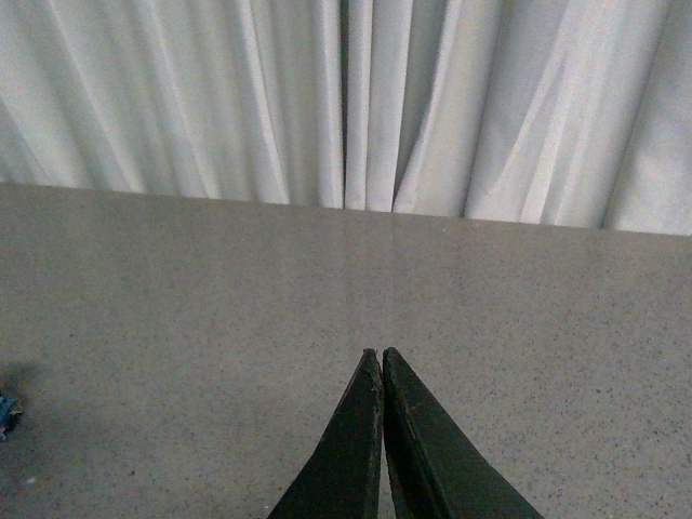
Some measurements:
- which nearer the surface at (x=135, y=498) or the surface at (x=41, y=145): the surface at (x=135, y=498)
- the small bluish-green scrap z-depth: 0.344 meters
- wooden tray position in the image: no wooden tray visible
